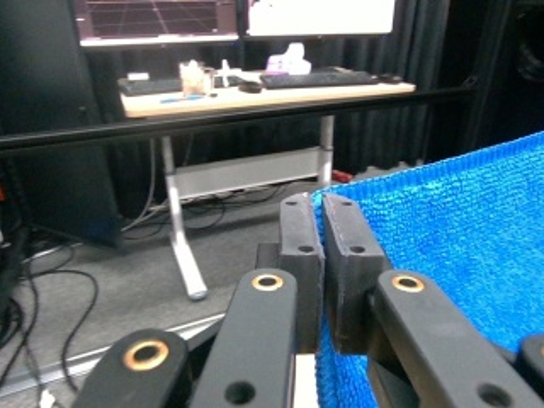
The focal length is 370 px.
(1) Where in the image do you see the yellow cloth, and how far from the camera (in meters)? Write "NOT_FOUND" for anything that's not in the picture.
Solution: NOT_FOUND
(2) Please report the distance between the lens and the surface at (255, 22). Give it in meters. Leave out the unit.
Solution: 1.45
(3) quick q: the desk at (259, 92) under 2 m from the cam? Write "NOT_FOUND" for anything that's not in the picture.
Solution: Yes.
